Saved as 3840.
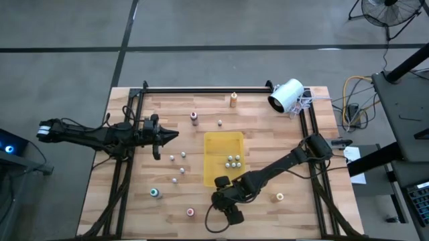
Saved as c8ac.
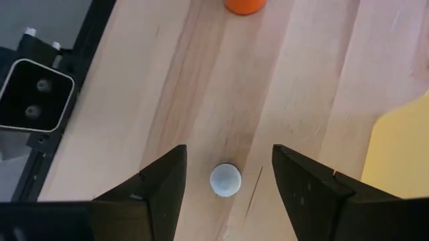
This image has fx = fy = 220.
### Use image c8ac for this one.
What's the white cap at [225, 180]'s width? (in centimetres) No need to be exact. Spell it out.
two centimetres

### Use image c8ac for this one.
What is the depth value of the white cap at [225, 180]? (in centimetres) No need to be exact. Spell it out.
twelve centimetres

